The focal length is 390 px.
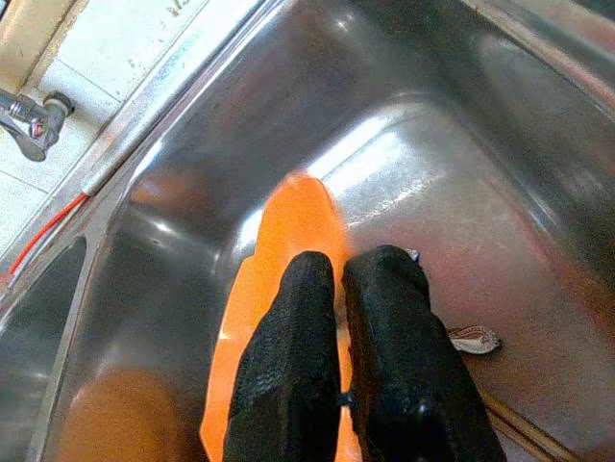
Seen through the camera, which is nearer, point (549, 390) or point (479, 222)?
point (549, 390)

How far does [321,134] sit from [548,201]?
215 mm

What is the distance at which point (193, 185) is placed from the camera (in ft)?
1.331

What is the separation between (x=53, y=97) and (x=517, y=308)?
487mm

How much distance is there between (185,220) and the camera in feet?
1.368

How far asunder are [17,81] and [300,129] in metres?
0.319

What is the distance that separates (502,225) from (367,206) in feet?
0.415

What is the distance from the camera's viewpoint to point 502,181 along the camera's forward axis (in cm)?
27.3

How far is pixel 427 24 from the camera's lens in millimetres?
221

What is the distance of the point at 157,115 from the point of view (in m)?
0.411

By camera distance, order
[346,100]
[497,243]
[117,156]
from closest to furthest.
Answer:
[497,243] → [346,100] → [117,156]

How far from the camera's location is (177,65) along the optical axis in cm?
39.6

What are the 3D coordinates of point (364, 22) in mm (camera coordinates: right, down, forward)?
(42, -154, 287)

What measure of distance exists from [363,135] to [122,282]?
27.3cm

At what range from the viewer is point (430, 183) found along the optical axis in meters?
0.329

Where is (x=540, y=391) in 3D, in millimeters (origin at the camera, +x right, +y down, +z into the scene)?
(134, 93, 221)

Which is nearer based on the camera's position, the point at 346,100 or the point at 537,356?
the point at 537,356

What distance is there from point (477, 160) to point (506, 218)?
0.174 feet

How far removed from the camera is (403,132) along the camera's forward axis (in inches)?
14.14

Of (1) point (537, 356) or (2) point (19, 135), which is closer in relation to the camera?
(1) point (537, 356)

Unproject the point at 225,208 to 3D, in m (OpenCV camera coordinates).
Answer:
(-0.092, -0.022, 0.429)

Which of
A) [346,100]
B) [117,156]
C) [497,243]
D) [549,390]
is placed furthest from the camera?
[117,156]

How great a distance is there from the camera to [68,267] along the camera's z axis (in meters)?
0.492
